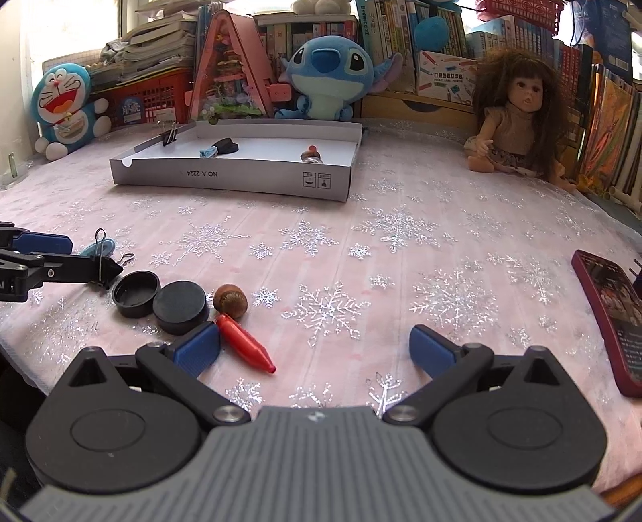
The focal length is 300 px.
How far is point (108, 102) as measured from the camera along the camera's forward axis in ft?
1.887

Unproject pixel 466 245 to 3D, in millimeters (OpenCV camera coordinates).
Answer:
(126, -8, 232)

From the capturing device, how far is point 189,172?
0.291m

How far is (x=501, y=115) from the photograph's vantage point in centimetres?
39.6

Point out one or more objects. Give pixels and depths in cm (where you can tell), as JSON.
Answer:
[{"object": "black round lid", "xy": [181, 307], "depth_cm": 15.5}, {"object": "open black cap", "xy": [135, 293], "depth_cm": 16.7}, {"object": "red phone", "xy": [608, 317]}, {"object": "brown acorn", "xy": [231, 301], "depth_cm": 16.0}]

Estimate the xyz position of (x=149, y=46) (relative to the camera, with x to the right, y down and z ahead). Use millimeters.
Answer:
(-389, -485, 486)

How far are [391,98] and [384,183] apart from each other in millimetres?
298

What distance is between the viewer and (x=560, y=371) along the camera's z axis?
0.061m

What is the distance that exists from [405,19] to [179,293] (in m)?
0.651

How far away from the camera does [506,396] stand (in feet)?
0.178

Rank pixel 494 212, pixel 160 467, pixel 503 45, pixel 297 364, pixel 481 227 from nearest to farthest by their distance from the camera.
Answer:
pixel 160 467 < pixel 297 364 < pixel 481 227 < pixel 494 212 < pixel 503 45

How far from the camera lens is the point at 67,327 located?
141 mm

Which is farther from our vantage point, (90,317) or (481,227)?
(481,227)

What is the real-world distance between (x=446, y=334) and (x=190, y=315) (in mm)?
145

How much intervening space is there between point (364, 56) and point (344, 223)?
35.5cm

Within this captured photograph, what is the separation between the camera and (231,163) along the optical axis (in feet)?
0.914

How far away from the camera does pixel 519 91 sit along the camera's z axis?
349 millimetres

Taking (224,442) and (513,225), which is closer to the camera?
(224,442)
